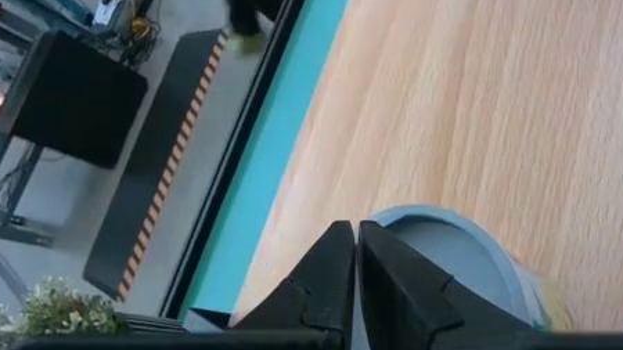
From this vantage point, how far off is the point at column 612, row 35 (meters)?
0.196 meters

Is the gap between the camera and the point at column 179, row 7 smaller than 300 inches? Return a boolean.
True

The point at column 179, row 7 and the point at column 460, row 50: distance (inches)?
118.1 inches

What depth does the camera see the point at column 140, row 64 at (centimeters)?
292.7 centimeters

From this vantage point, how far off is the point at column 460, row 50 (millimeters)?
244 millimeters

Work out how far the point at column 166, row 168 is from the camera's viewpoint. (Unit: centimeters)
222.5 centimeters

